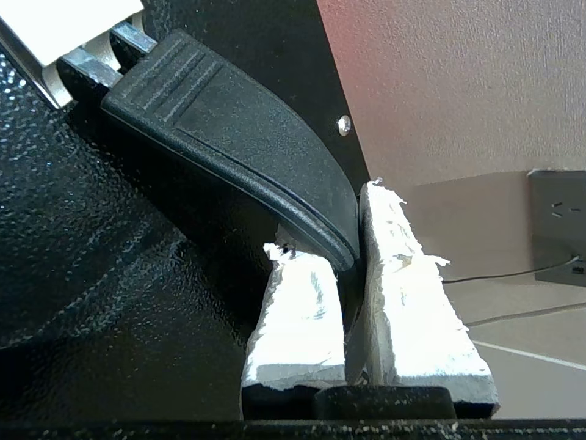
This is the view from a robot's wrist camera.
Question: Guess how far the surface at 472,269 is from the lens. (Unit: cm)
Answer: Looks like 52.0 centimeters.

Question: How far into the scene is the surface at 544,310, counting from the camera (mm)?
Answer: Roughly 508 millimeters.

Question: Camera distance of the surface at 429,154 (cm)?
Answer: Roughly 41.6 centimeters.

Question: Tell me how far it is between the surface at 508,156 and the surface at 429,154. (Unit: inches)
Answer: ~3.1 inches

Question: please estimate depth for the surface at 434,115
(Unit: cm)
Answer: Looks like 37.9 centimeters.

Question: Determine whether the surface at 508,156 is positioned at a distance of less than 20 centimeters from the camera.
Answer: No

